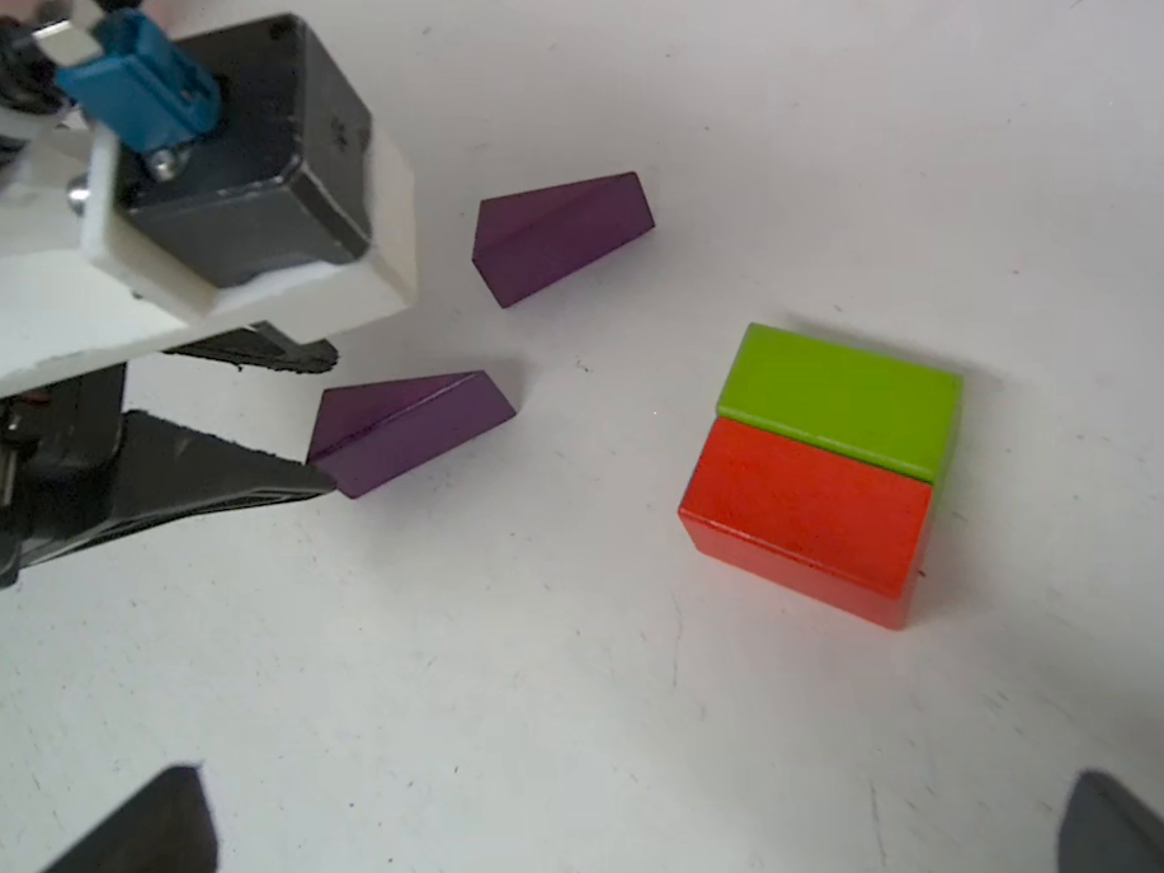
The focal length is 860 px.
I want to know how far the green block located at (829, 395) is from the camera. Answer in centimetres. 23.5 centimetres, roughly.
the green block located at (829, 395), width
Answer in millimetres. That'd be about 29 millimetres.
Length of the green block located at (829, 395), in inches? Somewhere around 2.4 inches.
